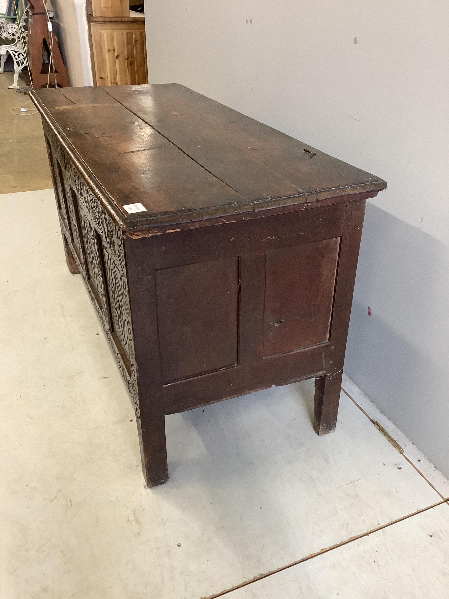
How long is the recessed side panel near (x=197, y=317) in reality in feet? Round it. 1
Which is the closer of the two, the carved front panel near (x=96, y=257) or the stile leg near (x=146, y=359)? stile leg
